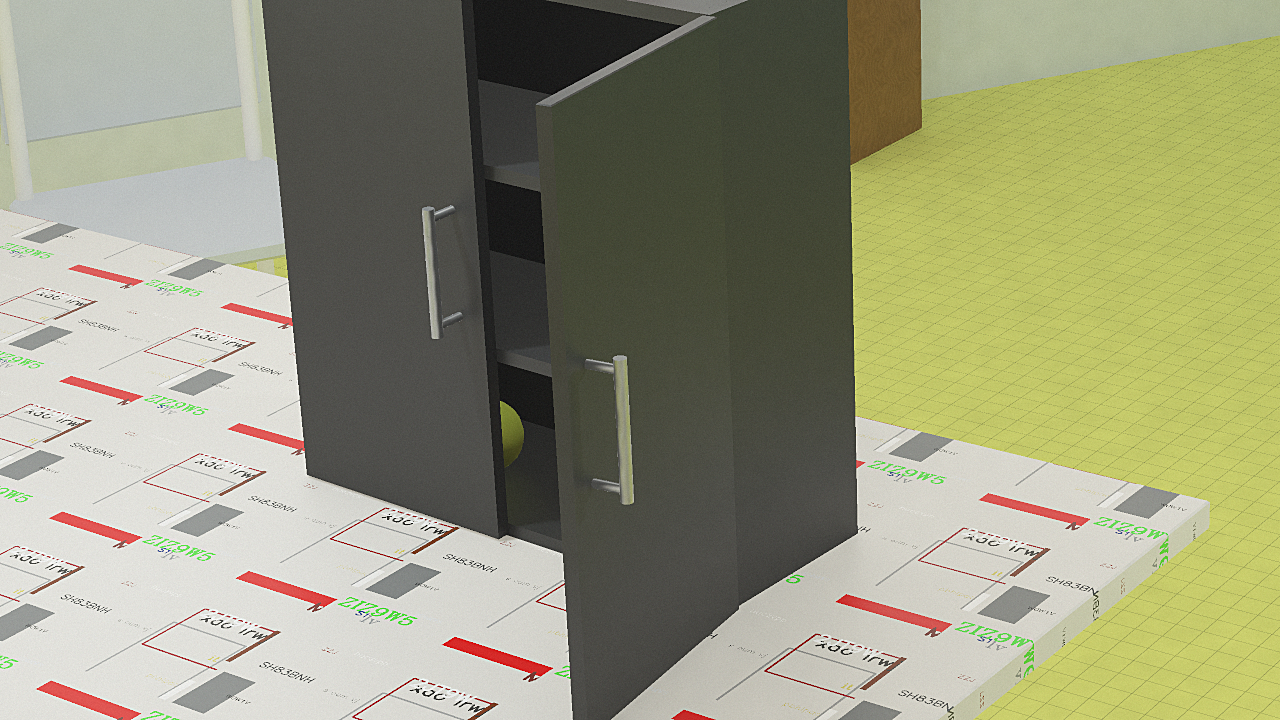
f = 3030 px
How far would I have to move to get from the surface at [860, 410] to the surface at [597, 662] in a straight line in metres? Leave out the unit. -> 2.64
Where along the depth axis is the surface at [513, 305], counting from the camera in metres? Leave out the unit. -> 2.83
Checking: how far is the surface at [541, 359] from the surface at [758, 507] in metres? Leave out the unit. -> 0.24
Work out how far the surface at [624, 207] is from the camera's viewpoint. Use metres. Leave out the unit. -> 2.35
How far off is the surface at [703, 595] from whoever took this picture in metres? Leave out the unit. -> 2.58
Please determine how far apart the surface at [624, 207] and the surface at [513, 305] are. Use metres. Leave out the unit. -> 0.49
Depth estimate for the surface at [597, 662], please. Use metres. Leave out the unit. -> 2.43
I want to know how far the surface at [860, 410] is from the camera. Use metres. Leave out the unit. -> 5.04
